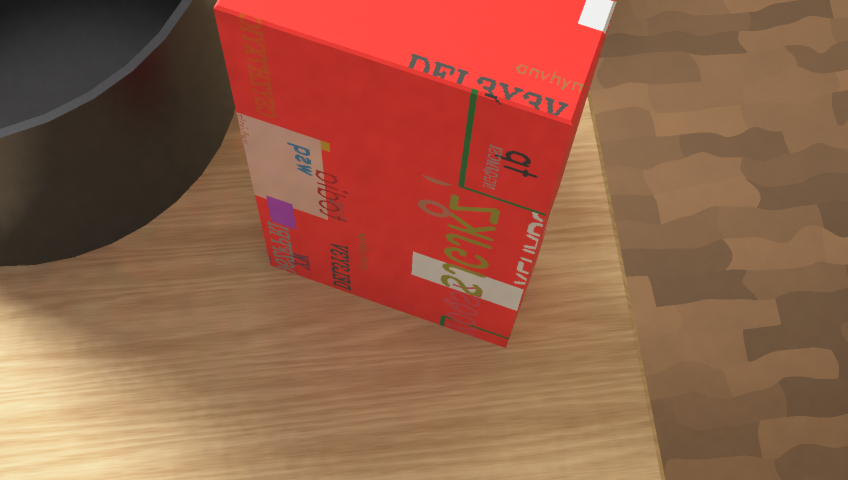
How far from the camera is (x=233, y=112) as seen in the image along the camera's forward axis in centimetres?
46.0

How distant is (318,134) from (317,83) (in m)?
0.028

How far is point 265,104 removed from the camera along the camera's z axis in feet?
1.058

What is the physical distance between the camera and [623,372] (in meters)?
0.424

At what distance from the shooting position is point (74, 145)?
36.9 cm

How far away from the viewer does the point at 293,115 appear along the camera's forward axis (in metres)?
0.322

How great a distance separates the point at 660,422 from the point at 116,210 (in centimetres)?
99.4

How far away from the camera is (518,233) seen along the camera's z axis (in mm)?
338

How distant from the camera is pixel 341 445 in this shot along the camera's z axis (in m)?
0.409

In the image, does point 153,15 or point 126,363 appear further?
point 153,15

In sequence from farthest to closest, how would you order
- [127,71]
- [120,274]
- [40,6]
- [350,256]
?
[40,6] → [120,274] → [350,256] → [127,71]

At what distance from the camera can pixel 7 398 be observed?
0.412 m

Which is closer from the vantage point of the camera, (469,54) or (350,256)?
(469,54)

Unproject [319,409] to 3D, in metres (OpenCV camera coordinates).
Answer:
(-0.037, 0.060, 0.414)

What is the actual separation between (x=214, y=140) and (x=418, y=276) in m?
0.107

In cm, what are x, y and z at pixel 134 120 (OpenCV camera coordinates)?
(-9.4, -3.9, 38.0)

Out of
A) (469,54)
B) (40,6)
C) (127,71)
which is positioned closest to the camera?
(469,54)

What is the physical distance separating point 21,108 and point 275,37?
0.672ft

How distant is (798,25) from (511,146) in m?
1.354

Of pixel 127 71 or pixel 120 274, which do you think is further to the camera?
pixel 120 274

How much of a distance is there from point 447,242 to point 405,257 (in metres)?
0.026

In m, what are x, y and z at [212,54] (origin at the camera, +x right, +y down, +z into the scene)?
(-0.074, -0.065, 0.409)

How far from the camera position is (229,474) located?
0.404 m
